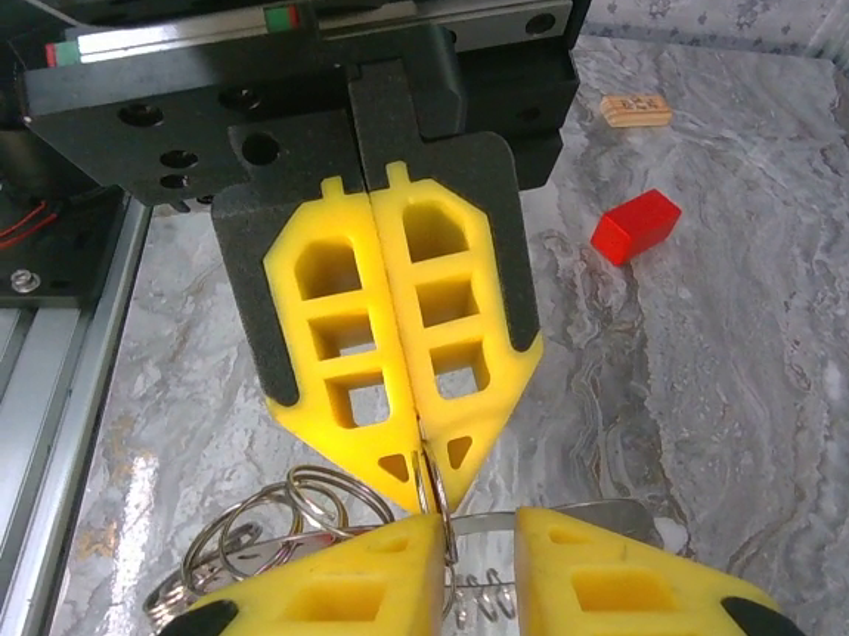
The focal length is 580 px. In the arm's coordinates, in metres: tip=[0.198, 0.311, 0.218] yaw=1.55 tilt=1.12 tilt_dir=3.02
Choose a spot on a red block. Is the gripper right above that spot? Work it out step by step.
Red block: at (635, 226)
Spot straight below the gripper: below the picture
Gap right in the picture ≈ 0.147 m
Gap up in the picture ≈ 0.272 m
Picture right, in the arm's axes = (cos(yaw), sin(yaw)) = (cos(1.55), sin(1.55)) = (0.021, 1.000)
Picture up, in the arm's axes = (-sin(yaw), cos(yaw)) = (-1.000, 0.021)
Move = gap right × picture right + gap up × picture up = 0.147 × (0.021, 1.000) + 0.272 × (-1.000, 0.021) = (-0.269, 0.153) m
New position = tip + move = (0.198, 0.311) + (-0.269, 0.153) = (-0.071, 0.464) m
Distance to move = √((-0.269)² + 0.153²) = 0.309 m
Lined up (within 0.02 m)? 0.309 ≥ 0.02, so no
